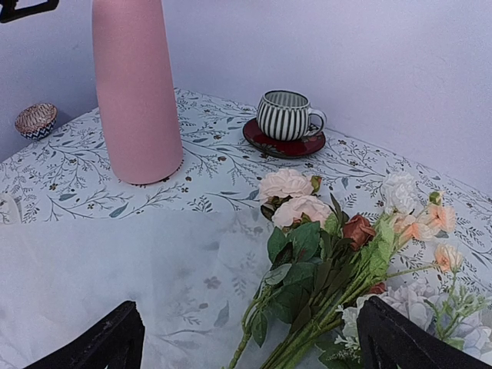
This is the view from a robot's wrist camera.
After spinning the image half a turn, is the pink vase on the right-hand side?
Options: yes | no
yes
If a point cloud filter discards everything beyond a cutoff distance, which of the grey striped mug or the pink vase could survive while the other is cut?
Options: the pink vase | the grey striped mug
the pink vase
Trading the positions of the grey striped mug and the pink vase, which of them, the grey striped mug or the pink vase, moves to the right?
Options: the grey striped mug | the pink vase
the pink vase
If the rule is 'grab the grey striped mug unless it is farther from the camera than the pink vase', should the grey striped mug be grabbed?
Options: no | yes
no
